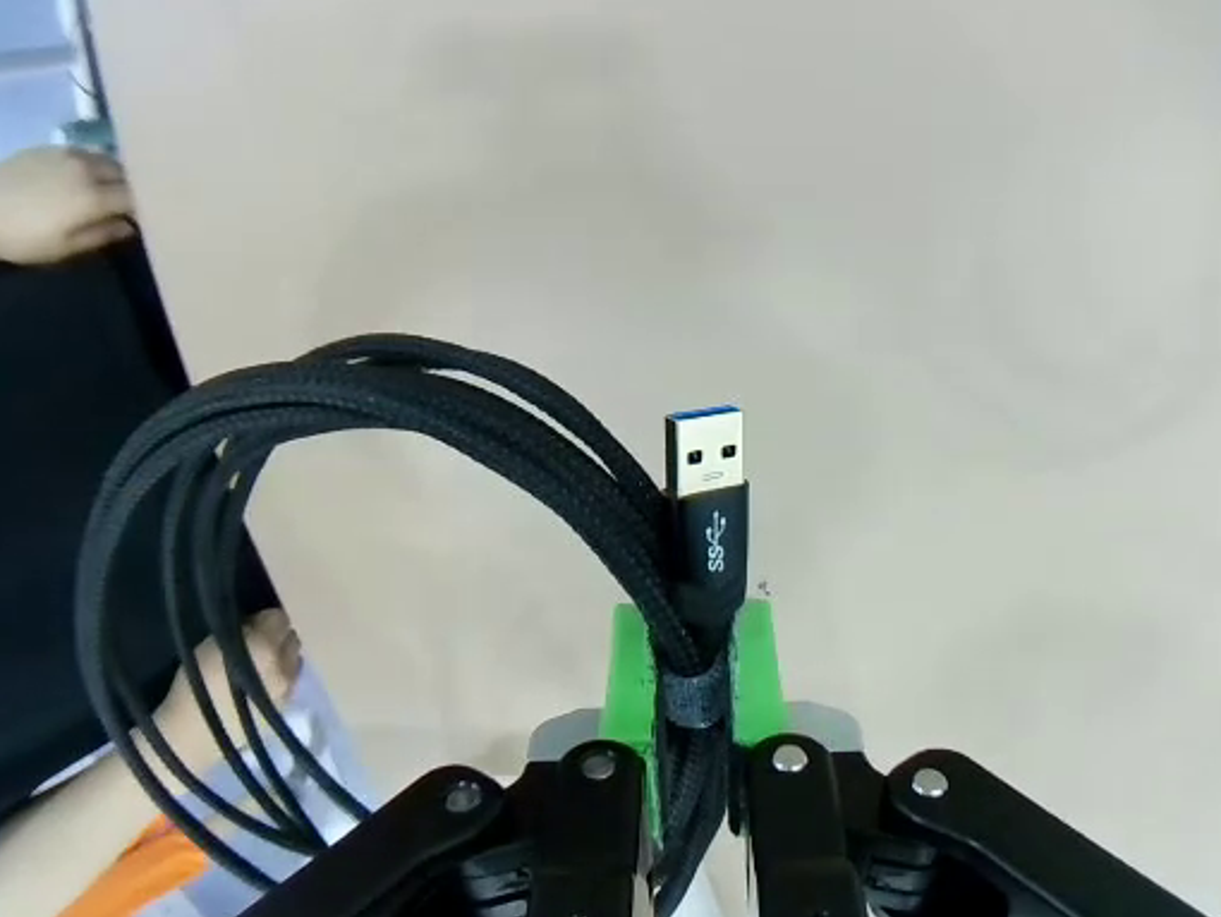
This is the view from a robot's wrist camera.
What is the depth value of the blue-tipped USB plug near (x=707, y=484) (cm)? It's 13 centimeters away.
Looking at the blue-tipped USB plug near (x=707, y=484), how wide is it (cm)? 1 centimeter wide.
